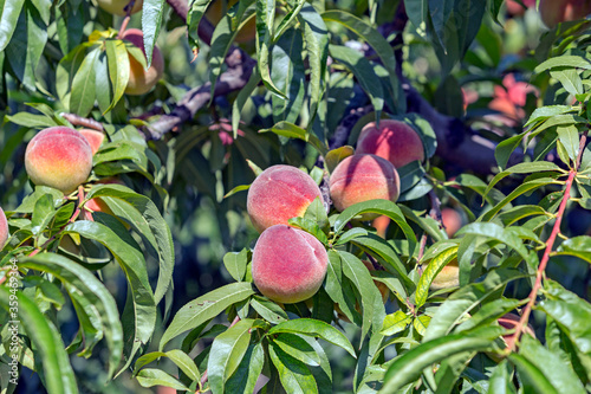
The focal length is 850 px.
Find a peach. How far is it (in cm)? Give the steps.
Pixel: (288, 264)
Edges: (271, 226), (305, 298)
Span in the image = √((305 - 271)² + (298 - 226)²) = 80 px
Actual span ≈ 7.3 cm
Depth = focal length · actual span / span in the image = 850 · 7.3 / 80 = 77.6 cm
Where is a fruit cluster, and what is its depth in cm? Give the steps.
Pixel: (346, 188)
Edges: (252, 273), (413, 129)
Span in the image = √((413 - 252)² + (273 - 129)²) = 216 px
Actual span ≈ 21.5 cm
Depth = focal length · actual span / span in the image = 850 · 21.5 / 216 = 84.6 cm
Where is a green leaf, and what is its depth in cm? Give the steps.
Pixel: (131, 275)
Edges: (98, 223), (150, 338)
Span in the image = √((150 - 98)² + (338 - 223)²) = 126 px
Actual span ≈ 11.2 cm
Depth = focal length · actual span / span in the image = 850 · 11.2 / 126 = 75.6 cm
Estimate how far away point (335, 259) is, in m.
0.788
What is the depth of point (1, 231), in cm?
75.1
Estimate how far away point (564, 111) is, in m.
0.754
